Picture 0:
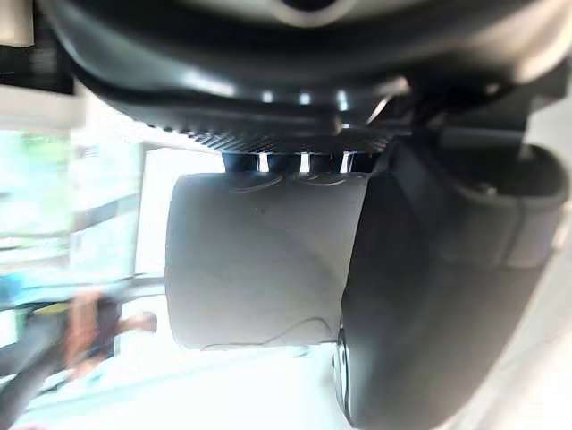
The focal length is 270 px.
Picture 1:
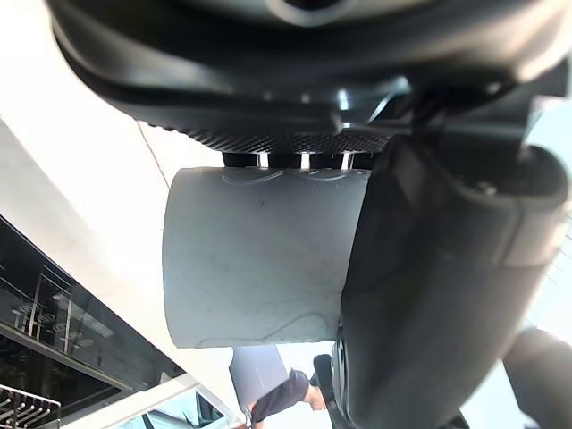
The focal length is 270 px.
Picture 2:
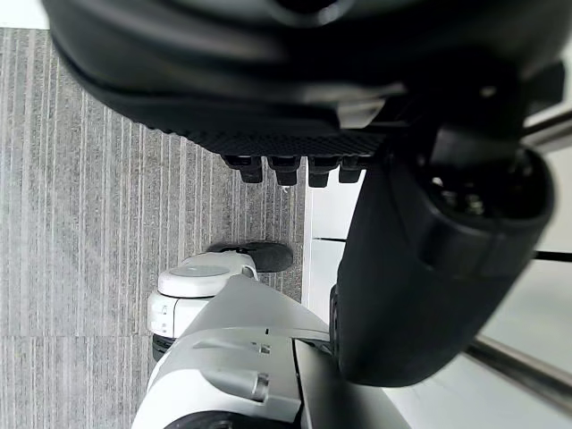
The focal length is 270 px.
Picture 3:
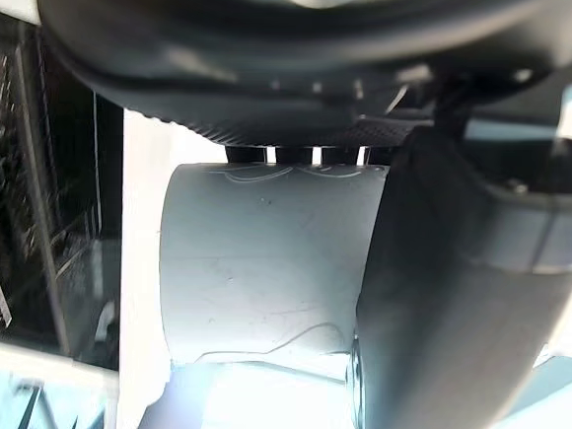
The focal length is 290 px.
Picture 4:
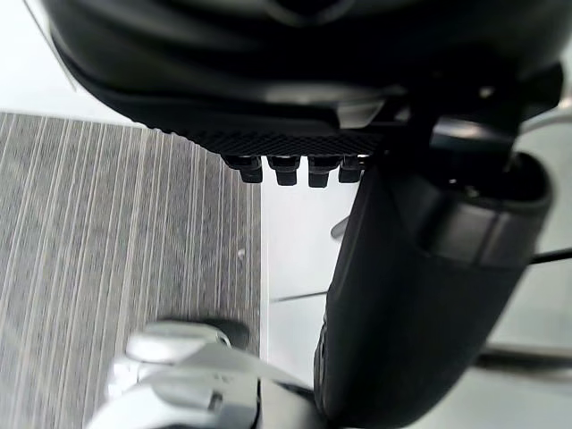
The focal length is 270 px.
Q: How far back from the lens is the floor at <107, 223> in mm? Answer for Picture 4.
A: The estimated depth of the floor at <107, 223> from the camera is 568 millimeters.
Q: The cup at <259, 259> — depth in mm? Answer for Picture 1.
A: The distance between the camera and the cup at <259, 259> comes out to 81 millimeters.
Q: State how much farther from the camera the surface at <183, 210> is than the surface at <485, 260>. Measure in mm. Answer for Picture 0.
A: Behind the surface at <485, 260>, at a greater camera distance, sits the surface at <183, 210>, by 42 millimeters.
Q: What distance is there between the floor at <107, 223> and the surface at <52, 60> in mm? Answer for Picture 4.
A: The floor at <107, 223> and the surface at <52, 60> are 304 millimeters apart.
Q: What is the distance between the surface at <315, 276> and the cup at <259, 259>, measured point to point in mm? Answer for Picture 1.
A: In the real scene, the surface at <315, 276> and the cup at <259, 259> are separated by 18 millimeters, point to point.
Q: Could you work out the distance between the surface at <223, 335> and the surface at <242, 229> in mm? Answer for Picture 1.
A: The segment joining the surface at <223, 335> and the surface at <242, 229> has a length of 34 millimeters.
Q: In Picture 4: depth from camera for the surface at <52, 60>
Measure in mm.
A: The surface at <52, 60> has a depth from the camera of 450 millimeters.
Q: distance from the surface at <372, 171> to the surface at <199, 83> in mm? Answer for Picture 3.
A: The surface at <199, 83> lies at a distance from the surface at <372, 171> of about 55 millimeters.
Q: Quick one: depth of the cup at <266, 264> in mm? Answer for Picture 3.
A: The camera sees the cup at <266, 264> at a depth of 78 millimeters.
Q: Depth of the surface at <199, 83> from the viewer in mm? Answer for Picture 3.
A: Measured from the camera, the surface at <199, 83> is 49 millimeters away.
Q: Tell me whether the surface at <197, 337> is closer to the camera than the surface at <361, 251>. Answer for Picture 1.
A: nope
